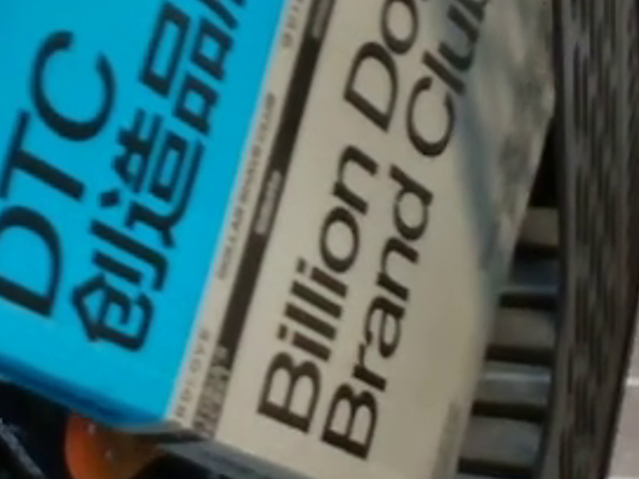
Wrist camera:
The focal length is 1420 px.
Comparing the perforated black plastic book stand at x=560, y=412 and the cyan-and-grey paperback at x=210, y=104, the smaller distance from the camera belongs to the cyan-and-grey paperback.
